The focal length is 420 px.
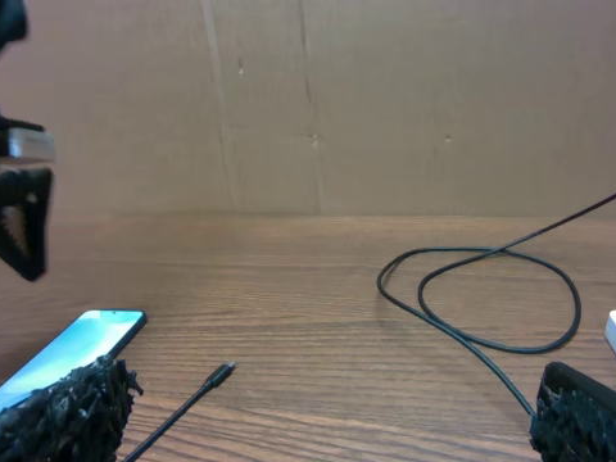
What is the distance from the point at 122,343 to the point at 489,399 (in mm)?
331

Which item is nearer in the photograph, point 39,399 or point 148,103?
point 39,399

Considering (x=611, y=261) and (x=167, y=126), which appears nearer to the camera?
(x=611, y=261)

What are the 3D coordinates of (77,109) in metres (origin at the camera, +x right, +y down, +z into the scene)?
(-0.367, -0.194, 0.690)

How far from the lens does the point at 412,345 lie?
361mm

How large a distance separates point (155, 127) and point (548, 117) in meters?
0.566

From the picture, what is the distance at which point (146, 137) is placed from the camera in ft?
2.223

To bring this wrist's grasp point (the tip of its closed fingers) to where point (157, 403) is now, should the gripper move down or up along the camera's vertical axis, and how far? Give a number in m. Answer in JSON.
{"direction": "down", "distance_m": 0.103}

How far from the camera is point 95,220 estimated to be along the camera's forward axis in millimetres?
738

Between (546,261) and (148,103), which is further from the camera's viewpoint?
(148,103)

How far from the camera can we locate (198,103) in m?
0.630

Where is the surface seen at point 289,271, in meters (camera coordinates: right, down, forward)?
(-0.021, 0.048, 0.503)

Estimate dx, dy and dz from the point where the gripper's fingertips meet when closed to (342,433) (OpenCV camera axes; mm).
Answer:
(18, 108, 197)

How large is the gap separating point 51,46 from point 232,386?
604 mm

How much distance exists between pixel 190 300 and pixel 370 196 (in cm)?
29.6

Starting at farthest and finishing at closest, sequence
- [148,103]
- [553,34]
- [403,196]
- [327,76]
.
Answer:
[148,103] → [403,196] → [327,76] → [553,34]

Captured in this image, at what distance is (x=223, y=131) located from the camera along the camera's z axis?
0.638m

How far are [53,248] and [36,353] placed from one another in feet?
0.900

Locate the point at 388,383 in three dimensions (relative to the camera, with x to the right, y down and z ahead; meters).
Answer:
(0.064, 0.121, 0.327)

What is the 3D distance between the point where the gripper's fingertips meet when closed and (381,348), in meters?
0.285

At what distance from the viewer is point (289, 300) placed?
449mm

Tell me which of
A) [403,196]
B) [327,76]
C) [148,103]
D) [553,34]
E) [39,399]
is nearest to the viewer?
[39,399]

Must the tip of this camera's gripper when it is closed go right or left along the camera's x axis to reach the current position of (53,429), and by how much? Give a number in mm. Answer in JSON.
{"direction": "left", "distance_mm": 50}

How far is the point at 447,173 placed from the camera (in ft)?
1.879

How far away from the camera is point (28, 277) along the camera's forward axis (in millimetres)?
304

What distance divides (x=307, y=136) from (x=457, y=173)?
0.723 ft

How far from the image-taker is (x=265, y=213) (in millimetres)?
679
